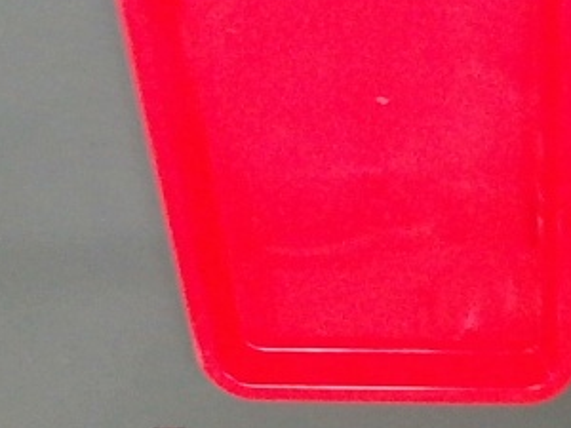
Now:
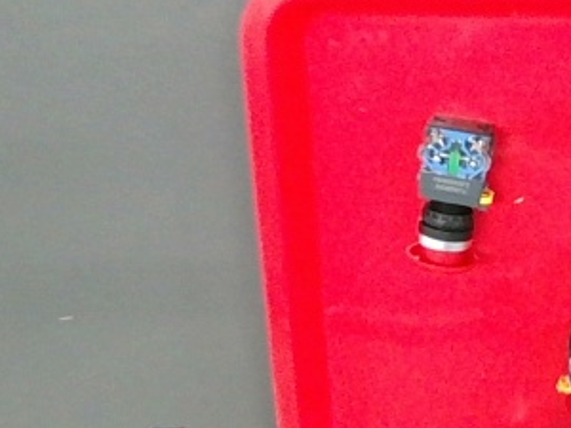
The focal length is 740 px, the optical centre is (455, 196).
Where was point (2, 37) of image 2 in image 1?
out of view
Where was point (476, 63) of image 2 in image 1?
out of view
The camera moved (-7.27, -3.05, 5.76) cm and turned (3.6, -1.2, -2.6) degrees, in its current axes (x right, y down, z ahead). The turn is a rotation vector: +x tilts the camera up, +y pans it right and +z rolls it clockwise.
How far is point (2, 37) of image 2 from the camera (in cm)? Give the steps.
Same point in image 1: out of view, so can't triangulate
Estimated depth ~ 40.3 cm
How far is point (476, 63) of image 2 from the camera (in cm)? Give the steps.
Same point in image 1: out of view, so can't triangulate
Estimated depth ~ 37.2 cm
